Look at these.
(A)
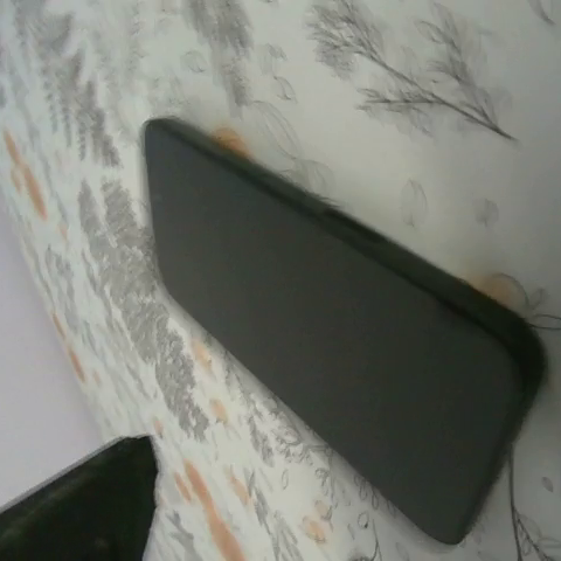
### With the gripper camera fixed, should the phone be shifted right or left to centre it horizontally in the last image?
Left

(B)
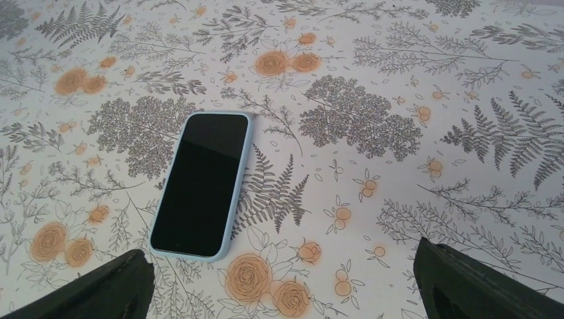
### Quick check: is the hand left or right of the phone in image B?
Right

